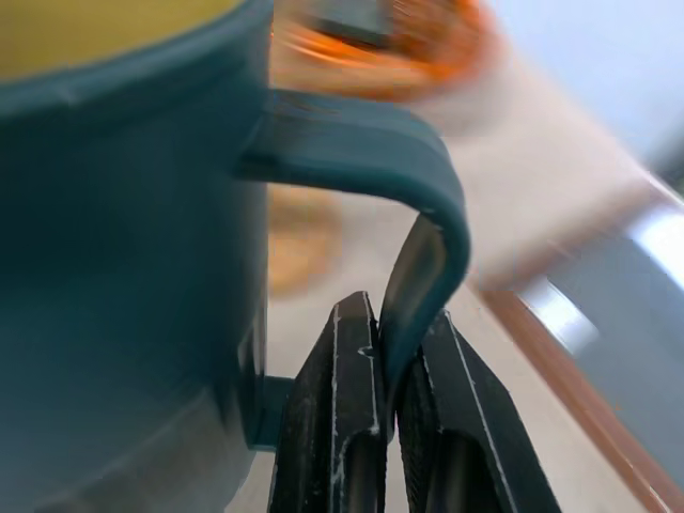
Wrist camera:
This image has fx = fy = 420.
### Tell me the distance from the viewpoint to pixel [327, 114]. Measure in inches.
2.5 in

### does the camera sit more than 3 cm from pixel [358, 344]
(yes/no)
Yes

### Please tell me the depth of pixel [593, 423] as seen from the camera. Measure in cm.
23.4 cm

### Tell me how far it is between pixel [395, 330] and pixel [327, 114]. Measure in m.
0.036 m

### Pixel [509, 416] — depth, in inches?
2.5 in

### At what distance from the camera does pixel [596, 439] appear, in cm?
23.4 cm

